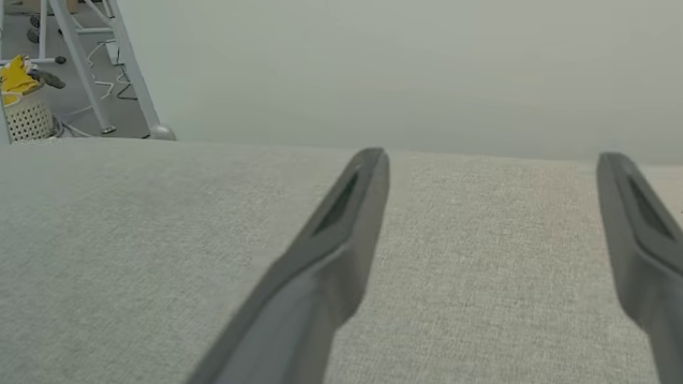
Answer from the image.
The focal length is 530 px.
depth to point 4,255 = 443 millimetres
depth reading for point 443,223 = 371 millimetres
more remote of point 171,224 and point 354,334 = Point 171,224
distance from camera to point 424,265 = 336 millimetres
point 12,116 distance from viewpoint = 1555 millimetres
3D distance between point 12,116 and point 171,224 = 1346 millimetres
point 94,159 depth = 580 millimetres
